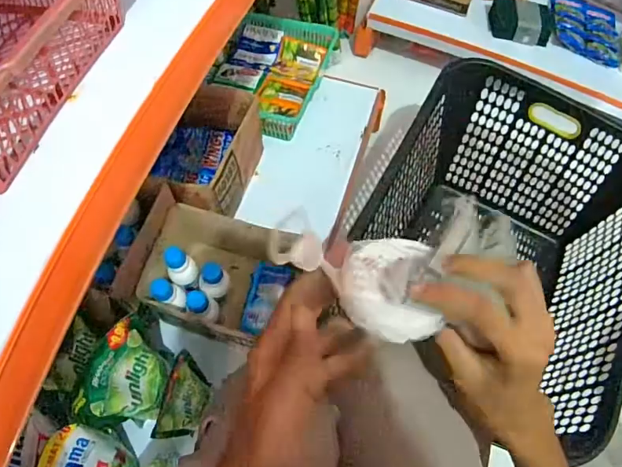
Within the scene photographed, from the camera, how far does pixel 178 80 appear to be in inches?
13.84

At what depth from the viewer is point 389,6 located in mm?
1060

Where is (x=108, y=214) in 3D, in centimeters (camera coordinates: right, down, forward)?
(-14.0, -1.0, 31.5)

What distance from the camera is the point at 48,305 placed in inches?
10.86

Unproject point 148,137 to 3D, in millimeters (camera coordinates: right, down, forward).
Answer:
(-120, -68, 336)

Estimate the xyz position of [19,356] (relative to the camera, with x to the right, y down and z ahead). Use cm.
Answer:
(-18.0, 8.4, 25.6)

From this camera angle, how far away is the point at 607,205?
31.45 inches

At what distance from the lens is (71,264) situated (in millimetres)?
290

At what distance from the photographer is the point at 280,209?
83.4 cm

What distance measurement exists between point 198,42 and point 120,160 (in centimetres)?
12.5

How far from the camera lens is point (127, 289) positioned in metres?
0.616

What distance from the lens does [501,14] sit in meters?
1.035

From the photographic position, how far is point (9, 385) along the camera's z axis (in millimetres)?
250
